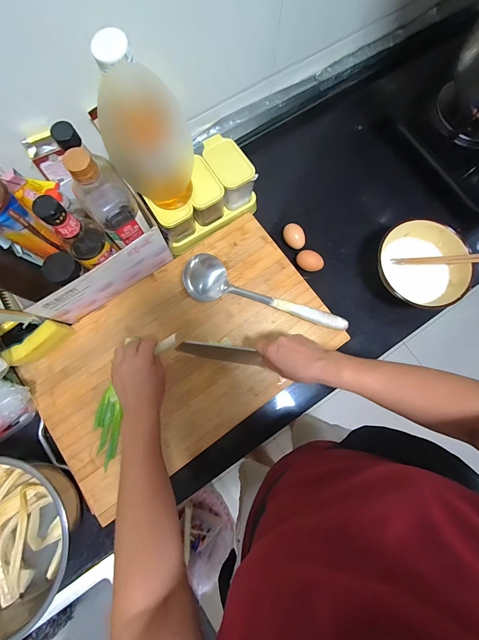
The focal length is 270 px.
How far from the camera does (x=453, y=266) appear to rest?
1.797 ft

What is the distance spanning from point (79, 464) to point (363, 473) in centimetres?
46.5

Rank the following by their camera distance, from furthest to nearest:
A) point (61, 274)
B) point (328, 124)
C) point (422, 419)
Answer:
point (328, 124), point (61, 274), point (422, 419)

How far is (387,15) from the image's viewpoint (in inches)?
23.61

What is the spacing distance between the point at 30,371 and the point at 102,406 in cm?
15.0

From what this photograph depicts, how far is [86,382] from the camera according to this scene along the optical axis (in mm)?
510

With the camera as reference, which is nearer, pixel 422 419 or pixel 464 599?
pixel 464 599

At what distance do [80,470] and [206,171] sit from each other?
1.924 feet

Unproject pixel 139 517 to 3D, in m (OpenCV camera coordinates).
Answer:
(-0.114, 0.226, 0.312)

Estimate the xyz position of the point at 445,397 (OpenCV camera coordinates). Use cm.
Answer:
(23.9, 9.0, 31.8)

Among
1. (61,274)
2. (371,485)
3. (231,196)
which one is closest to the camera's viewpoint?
(371,485)

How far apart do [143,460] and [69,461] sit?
0.779ft

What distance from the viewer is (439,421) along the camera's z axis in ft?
1.065

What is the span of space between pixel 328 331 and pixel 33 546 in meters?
0.623

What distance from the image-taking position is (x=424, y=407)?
1.078 feet

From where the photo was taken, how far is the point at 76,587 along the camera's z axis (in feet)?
1.542

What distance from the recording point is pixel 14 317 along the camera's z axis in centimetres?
44.7

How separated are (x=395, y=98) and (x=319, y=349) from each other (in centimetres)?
61.7

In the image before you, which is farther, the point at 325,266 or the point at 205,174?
the point at 325,266

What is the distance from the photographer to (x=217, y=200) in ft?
1.684

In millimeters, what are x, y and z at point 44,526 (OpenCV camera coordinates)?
(-327, 347, 458)

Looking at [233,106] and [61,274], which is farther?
[233,106]

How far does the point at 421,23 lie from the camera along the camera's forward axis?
62.6 cm
